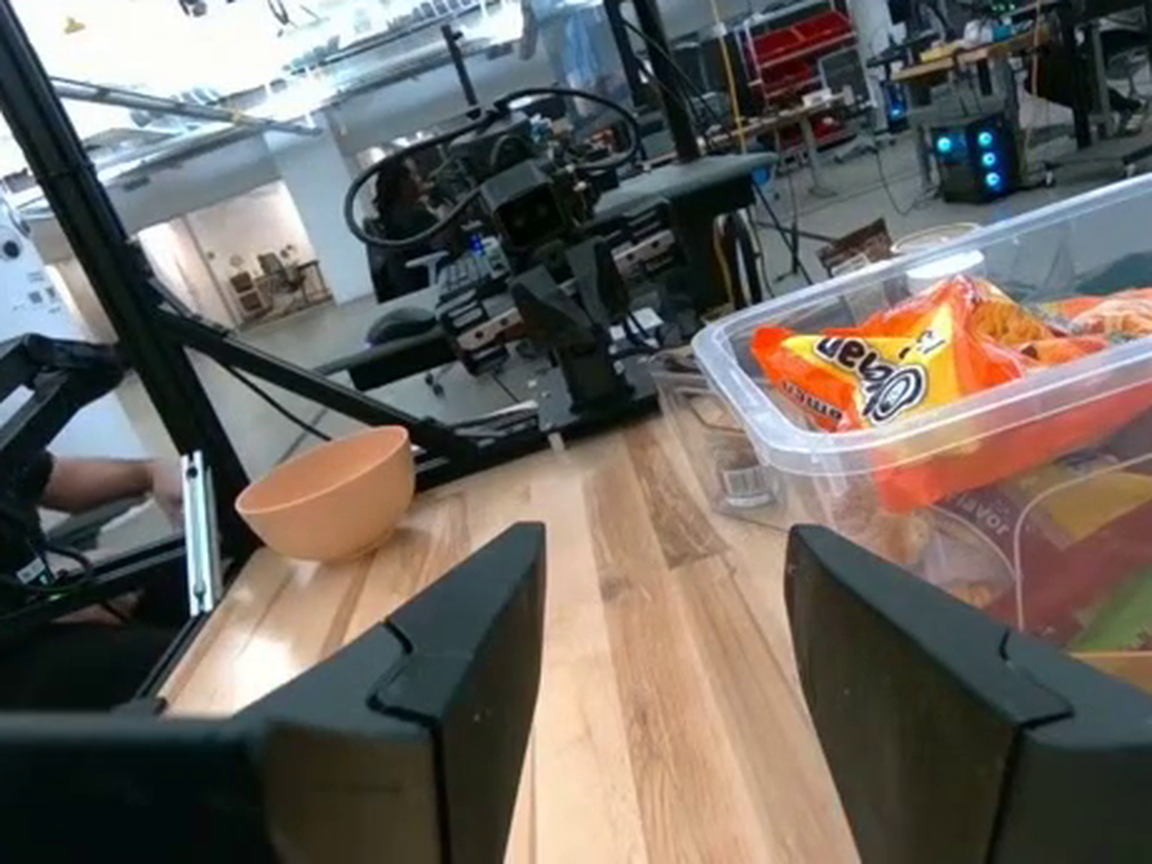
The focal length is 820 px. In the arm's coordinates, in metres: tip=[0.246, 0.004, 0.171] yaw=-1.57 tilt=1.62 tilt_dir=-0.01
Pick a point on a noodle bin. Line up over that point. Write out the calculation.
Noodle bin: pixel (1093, 391)
Spot straight below the gripper: below the image
Offset right in the image ≈ 0.122 m
Offset up in the image ≈ 0.124 m
Image right, in the arm's axes = (cos(yaw), sin(yaw)) = (cos(-1.57), sin(-1.57)) = (0.001, -1.000)
Image up, in the arm's axes = (-sin(yaw), cos(yaw)) = (1.000, 0.001)
Move = offset right * image right + offset up * image up = 0.122 * (0.001, -1.000) + 0.124 * (1.000, 0.001) = (0.124, -0.122) m
New position = tip + move = (0.246, 0.004) + (0.124, -0.122) = (0.370, -0.118) m
Distance to move = sqrt(0.124^2 + (-0.122)^2) = 0.174 m
Lined up before moving (within 0.02 m)? 0.174 >= 0.02, so no
